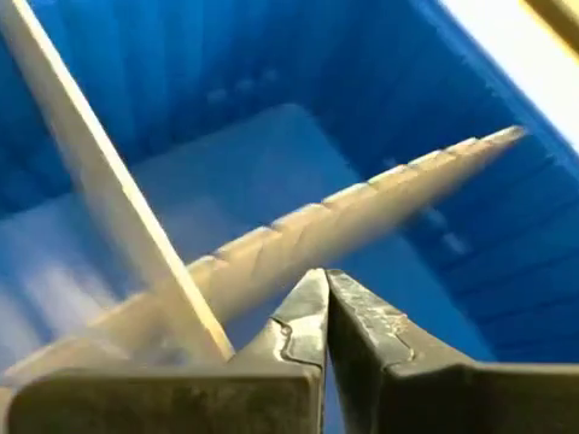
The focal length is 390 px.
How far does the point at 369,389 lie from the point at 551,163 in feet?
0.864

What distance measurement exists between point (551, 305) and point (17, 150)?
0.426 meters

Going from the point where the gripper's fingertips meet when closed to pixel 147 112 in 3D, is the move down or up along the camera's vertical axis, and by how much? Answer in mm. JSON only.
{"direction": "up", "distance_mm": 110}

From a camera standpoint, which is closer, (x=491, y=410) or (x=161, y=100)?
(x=491, y=410)

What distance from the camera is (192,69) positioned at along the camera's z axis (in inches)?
12.95

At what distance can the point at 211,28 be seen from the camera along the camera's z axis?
1.004ft

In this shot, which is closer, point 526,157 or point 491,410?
point 491,410

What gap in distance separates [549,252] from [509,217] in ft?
0.121

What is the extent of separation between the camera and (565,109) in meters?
0.527

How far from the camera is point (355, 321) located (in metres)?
0.074

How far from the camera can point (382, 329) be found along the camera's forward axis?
0.069 m

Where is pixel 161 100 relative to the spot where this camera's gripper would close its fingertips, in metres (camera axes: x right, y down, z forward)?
(-0.121, -0.120, 0.227)

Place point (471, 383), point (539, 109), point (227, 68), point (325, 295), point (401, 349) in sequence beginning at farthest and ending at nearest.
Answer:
point (227, 68)
point (539, 109)
point (325, 295)
point (401, 349)
point (471, 383)

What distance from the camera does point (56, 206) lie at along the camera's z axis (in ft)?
1.157

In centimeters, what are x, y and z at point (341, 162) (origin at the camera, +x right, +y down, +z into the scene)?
(5.8, -6.1, 43.5)

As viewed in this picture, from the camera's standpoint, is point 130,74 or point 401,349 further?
point 130,74

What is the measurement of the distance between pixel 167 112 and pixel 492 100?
26.7cm

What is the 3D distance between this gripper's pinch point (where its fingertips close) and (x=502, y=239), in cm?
26.2

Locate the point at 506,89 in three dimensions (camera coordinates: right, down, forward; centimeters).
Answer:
(15.0, -8.8, 27.0)

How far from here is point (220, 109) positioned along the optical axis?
39.4cm

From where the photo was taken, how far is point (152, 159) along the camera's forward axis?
391 millimetres

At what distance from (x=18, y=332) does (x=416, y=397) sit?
361 mm

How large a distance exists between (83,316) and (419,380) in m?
0.340

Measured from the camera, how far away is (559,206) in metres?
0.269

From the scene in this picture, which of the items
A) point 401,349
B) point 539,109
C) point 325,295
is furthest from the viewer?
point 539,109

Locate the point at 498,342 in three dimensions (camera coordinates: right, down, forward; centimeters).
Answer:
(19.3, 11.6, 35.8)

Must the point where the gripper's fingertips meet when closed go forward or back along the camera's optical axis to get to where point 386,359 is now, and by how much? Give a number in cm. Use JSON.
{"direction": "back", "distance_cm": 5.0}
